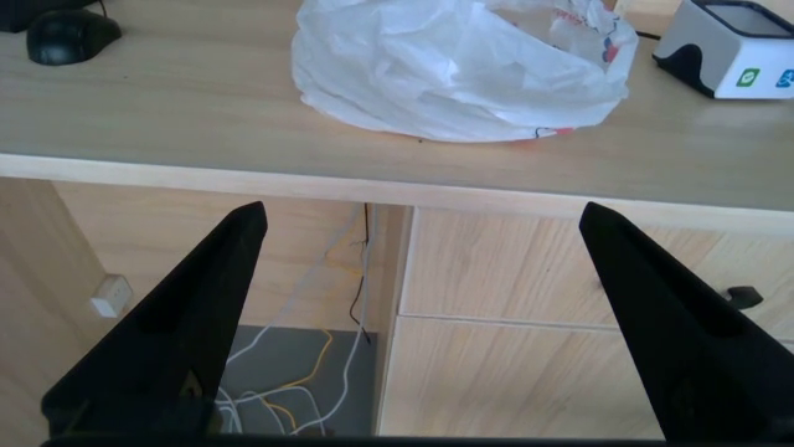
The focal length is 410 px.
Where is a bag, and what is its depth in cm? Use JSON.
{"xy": [459, 62], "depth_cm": 22.7}
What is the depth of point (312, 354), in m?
1.150
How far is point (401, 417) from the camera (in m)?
0.527
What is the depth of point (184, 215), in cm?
90.1
